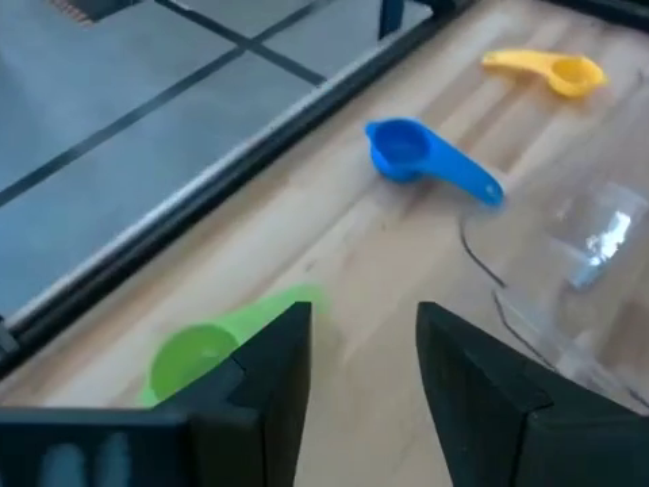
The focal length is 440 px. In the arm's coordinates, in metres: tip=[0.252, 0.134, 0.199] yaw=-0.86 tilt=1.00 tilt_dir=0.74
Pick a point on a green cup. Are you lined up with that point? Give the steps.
Green cup: at (194, 351)
Spot straight below the gripper: (359, 479)
Gap right in the picture ≈ -0.113 m
Gap up in the picture ≈ 0.076 m
Picture right, in the arm's axes = (cos(yaw), sin(yaw)) = (cos(-0.86), sin(-0.86)) = (0.652, -0.758)
Picture up, in the arm's axes = (-sin(yaw), cos(yaw)) = (0.758, 0.652)
Move = gap right × picture right + gap up × picture up = -0.113 × (0.652, -0.758) + 0.076 × (0.758, 0.652) = (-0.016, 0.135) m
Goal = tip + move = (0.252, 0.134) + (-0.016, 0.135) = (0.236, 0.269) m
Distance to move = √((-0.016)² + 0.135²) = 0.136 m
Lined up (within 0.02 m)? 0.136 ≥ 0.02, so no
